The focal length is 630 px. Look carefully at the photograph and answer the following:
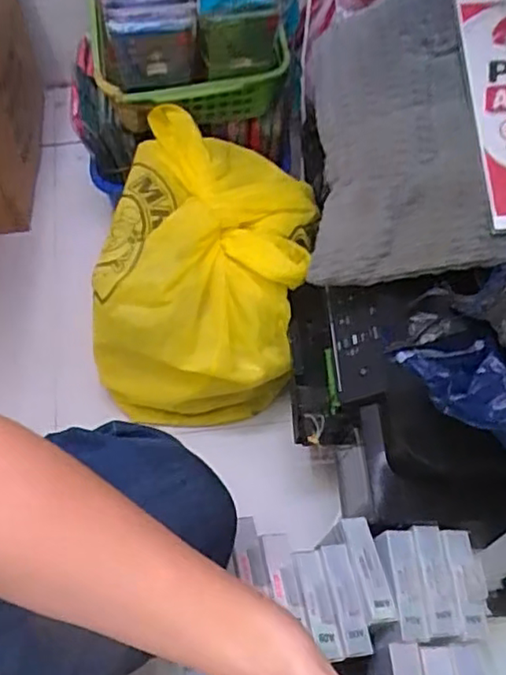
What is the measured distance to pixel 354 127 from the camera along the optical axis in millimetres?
731

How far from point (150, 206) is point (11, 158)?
0.28 metres

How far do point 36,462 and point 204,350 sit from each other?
457 millimetres

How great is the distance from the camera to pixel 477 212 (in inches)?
25.23

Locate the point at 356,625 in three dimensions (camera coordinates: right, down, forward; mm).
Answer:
(94, 260, 545)

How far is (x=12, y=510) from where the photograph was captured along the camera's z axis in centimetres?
30.4

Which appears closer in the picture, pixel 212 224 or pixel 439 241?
pixel 439 241

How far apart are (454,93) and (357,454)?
1.279ft

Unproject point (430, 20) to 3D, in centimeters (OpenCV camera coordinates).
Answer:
(19.4, -34.6, 79.2)

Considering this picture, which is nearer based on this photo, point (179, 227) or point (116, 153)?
point (179, 227)

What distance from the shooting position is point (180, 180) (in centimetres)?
86.5

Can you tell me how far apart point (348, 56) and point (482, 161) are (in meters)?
0.22

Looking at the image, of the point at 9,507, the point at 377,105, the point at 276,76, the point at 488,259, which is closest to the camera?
the point at 9,507

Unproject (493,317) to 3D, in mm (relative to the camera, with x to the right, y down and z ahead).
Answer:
(173, -12, 483)

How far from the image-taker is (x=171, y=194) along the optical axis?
0.82 m

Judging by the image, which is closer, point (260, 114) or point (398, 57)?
point (398, 57)

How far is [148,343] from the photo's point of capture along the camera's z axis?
2.484 feet

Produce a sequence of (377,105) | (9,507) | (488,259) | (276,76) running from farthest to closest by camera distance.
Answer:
(276,76), (377,105), (488,259), (9,507)

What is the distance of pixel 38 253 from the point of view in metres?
1.10

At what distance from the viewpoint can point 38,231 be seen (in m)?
1.16

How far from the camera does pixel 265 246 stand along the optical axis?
2.564 feet

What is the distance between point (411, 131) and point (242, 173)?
0.741 feet

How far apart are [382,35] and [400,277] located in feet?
0.99
